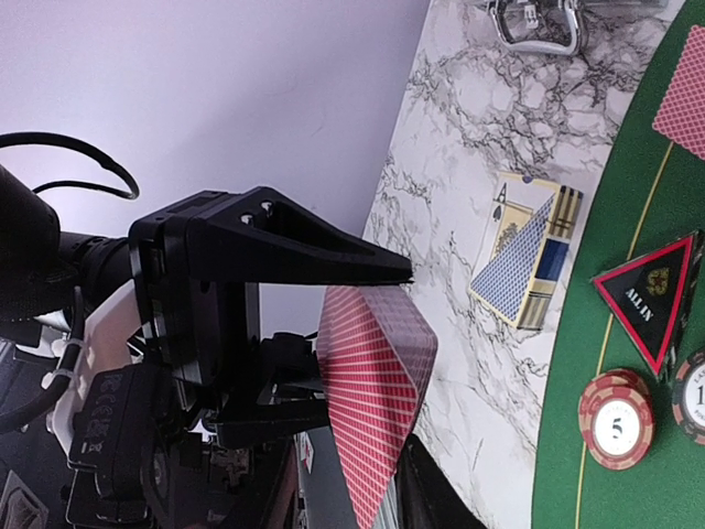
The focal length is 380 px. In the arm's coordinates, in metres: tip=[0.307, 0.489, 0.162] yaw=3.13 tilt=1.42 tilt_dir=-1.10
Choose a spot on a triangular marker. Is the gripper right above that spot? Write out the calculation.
Triangular marker: at (655, 291)
Where the gripper would land: (347, 454)
Error right in the image ≈ 0.035 m
Error up in the image ≈ 0.050 m
Image right, in the arm's axes = (cos(yaw), sin(yaw)) = (cos(3.13), sin(3.13)) = (-1.000, 0.012)
Image up, in the arm's axes = (-sin(yaw), cos(yaw)) = (-0.012, -1.000)
Move = error right × image right + error up × image up = 0.035 × (-1.000, 0.012) + 0.050 × (-0.012, -1.000) = (-0.036, -0.050) m
Goal = tip + move = (0.307, 0.489) + (-0.036, -0.050) = (0.271, 0.439) m
Length of the move = √((-0.036)² + (-0.050)²) = 0.062 m
Lined up (within 0.02 m)? 0.062 ≥ 0.02, so no
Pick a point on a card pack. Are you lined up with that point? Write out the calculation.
Card pack: at (529, 248)
Where the gripper would land: (347, 454)
Error right in the image ≈ -0.023 m, ignoring height (the point only appears right of the landing spot because of the viewpoint)
Error up in the image ≈ 0.114 m
Image right, in the arm's axes = (cos(yaw), sin(yaw)) = (cos(3.13), sin(3.13)) = (-1.000, 0.012)
Image up, in the arm's axes = (-sin(yaw), cos(yaw)) = (-0.012, -1.000)
Move = error right × image right + error up × image up = -0.023 × (-1.000, 0.012) + 0.114 × (-0.012, -1.000) = (0.022, -0.114) m
Goal = tip + move = (0.307, 0.489) + (0.022, -0.114) = (0.329, 0.375) m
Length of the move = √(0.022² + (-0.114)²) = 0.116 m
Lined up (within 0.02 m)? 0.116 ≥ 0.02, so no
